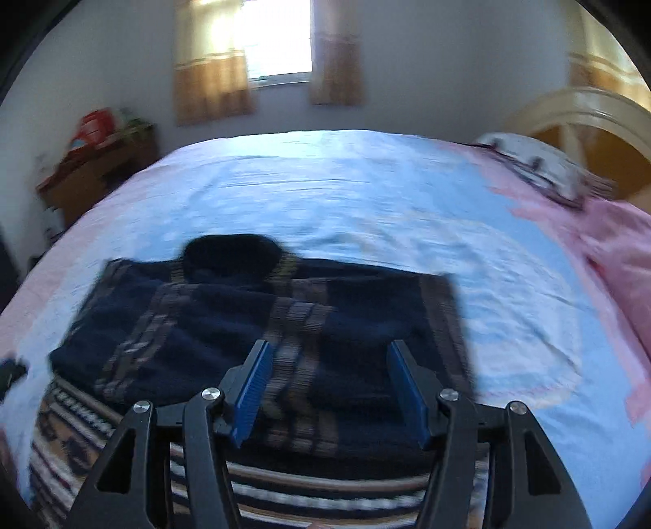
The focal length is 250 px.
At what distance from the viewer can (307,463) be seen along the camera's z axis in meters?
0.13

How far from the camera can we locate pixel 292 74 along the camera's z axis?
1.32 meters

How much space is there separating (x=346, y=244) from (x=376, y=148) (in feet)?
1.65

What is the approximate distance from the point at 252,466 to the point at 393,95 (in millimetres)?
1926

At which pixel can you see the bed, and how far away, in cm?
[367,195], 40.8 cm

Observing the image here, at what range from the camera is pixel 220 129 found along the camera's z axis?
1.54m

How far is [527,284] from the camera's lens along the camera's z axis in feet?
0.81

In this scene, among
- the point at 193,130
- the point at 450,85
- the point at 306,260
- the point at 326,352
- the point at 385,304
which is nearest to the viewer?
the point at 326,352

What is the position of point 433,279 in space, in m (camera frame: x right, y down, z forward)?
(0.101, 0.002, 0.225)

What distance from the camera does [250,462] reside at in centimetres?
12.5

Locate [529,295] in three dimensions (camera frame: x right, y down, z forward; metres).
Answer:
(0.250, 0.022, 0.234)

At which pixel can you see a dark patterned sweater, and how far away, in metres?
(261, 333), 0.191 metres

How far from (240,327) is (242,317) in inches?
0.43

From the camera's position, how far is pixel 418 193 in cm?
41.7

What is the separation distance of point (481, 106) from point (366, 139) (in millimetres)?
1378

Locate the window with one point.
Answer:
(276, 36)

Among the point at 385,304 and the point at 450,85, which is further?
the point at 450,85

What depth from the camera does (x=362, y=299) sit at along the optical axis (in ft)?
0.70

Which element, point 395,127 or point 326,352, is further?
point 395,127

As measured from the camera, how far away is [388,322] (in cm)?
19.7
